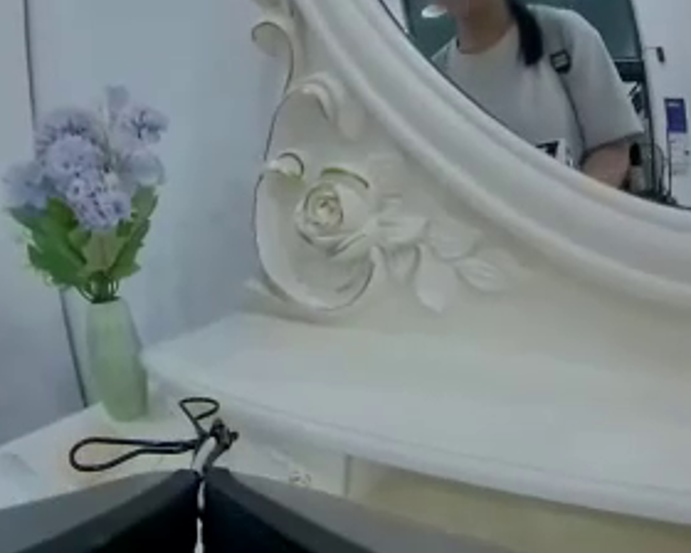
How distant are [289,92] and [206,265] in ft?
0.76

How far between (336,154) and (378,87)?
0.06 metres

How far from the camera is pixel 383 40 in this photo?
0.24m

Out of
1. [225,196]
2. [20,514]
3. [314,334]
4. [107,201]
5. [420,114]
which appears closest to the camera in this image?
[20,514]

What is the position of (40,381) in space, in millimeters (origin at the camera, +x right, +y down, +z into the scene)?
(-681, 250, 643)

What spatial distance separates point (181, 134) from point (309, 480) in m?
0.39

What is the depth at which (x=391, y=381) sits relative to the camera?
239mm

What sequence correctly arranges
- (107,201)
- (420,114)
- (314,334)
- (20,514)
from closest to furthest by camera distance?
(20,514) → (107,201) → (420,114) → (314,334)

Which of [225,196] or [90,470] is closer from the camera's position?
[90,470]

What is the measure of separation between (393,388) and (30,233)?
1.024 ft

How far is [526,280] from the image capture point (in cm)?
24.8

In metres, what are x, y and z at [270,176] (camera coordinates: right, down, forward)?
(-0.062, -0.088, 0.316)

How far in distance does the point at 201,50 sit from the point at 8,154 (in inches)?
22.94

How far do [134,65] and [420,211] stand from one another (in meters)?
0.43

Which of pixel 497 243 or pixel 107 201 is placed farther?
pixel 497 243

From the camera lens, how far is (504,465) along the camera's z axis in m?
0.17

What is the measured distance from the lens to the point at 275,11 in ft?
0.90

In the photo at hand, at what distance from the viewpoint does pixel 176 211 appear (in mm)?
429

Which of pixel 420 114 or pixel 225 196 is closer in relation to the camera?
pixel 420 114

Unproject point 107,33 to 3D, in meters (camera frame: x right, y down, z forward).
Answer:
(-0.330, -0.381, 0.427)

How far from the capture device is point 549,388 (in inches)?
8.66

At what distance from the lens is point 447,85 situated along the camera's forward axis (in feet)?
0.78

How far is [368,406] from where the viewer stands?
0.21 metres
